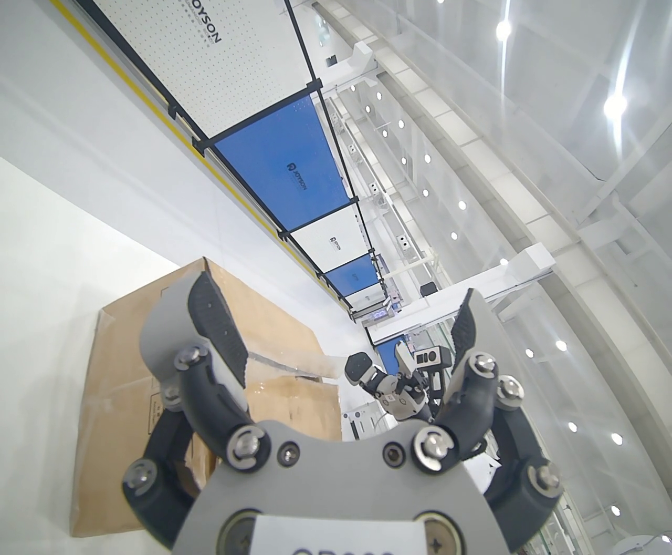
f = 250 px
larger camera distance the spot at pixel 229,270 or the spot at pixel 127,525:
The spot at pixel 229,270.
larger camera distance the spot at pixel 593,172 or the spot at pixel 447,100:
The spot at pixel 447,100.
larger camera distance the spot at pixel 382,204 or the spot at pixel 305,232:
The spot at pixel 382,204.
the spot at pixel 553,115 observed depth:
645 cm.
